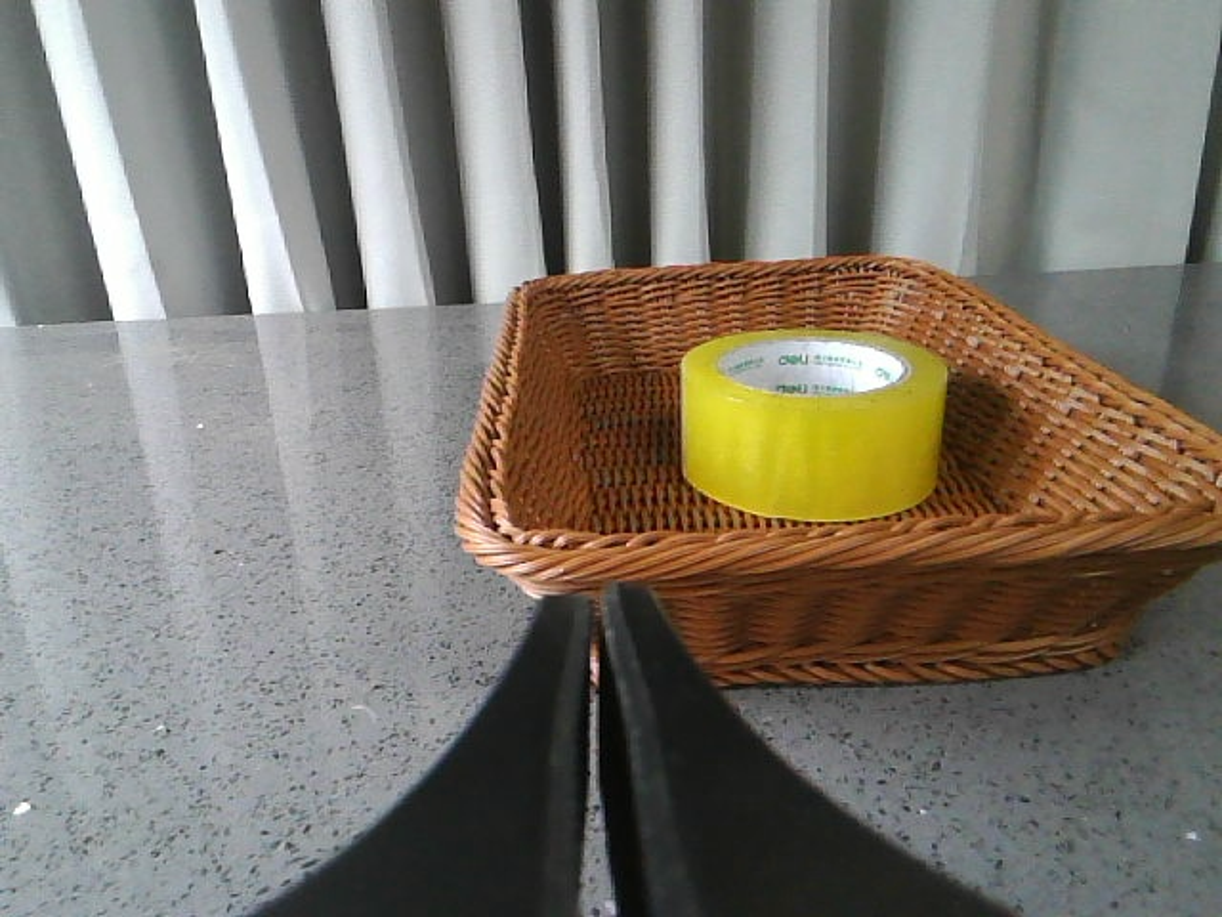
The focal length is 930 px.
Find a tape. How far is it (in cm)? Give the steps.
Location: (812, 425)
Edges: (682, 425), (940, 425)
Span in pixels = 940 - 682 = 258 px
Actual span ≈ 10.4 cm
Distance from the camera = focal length × actual span / span in pixels = 930 × 10.4 / 258 = 37.5 cm
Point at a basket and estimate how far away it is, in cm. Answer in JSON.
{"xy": [1016, 606], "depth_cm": 27.4}
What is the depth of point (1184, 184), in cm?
74.0
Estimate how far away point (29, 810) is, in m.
0.268
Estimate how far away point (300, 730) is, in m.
0.294
